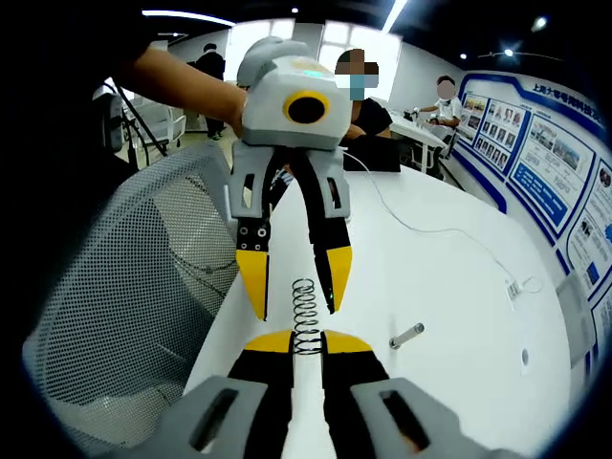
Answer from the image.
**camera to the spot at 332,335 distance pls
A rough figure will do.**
Roughly 10 centimeters from the viewpoint.

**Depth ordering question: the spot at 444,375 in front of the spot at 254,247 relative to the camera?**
Nope.

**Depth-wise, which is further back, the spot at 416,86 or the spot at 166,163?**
The spot at 416,86 sits farther back.

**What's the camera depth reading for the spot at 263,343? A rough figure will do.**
Roughly 8 centimeters.

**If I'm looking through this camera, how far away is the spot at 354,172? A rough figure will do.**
It's about 54 centimeters away.

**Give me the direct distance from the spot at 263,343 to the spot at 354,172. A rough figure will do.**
53 centimeters

